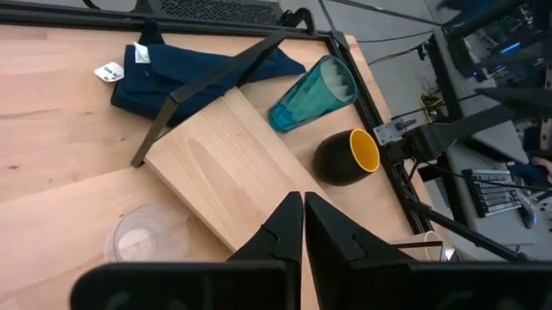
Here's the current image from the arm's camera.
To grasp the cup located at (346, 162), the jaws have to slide right.
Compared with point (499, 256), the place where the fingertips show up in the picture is higher.
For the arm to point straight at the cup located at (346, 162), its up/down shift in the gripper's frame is 13 centimetres down.
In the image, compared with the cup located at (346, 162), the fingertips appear lower.
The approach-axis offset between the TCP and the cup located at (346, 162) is 38 centimetres.
